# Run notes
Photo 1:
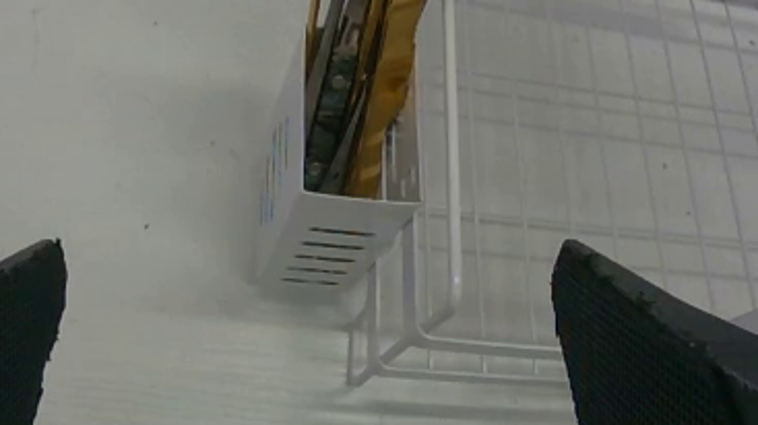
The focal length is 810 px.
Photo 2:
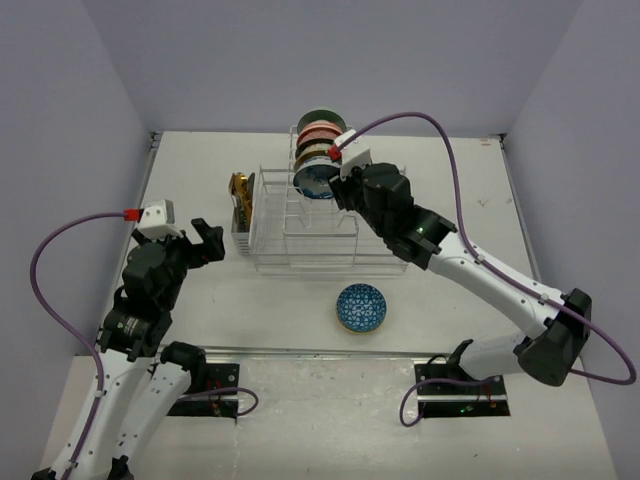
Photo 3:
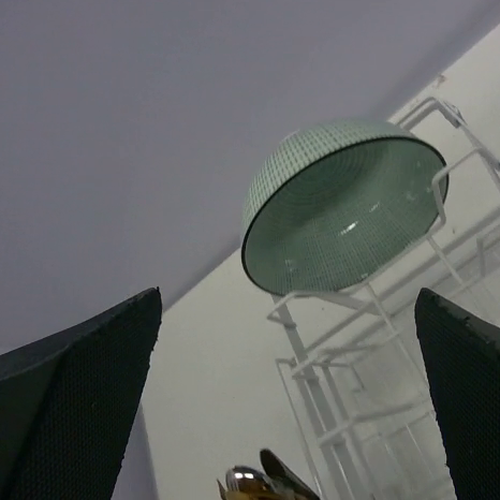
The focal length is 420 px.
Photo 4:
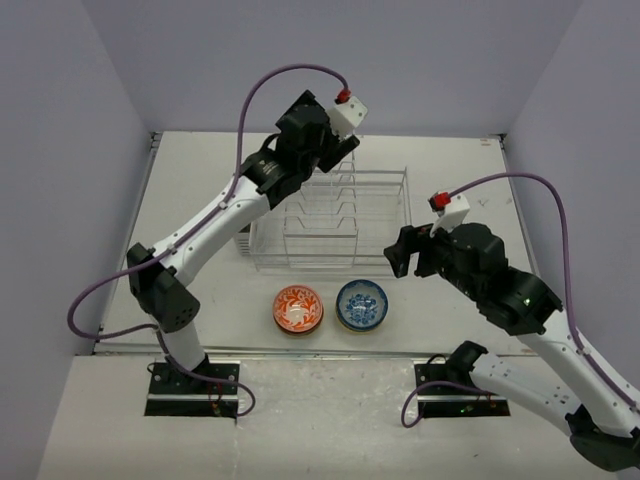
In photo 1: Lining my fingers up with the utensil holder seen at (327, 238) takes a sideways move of 2 mm to the right.
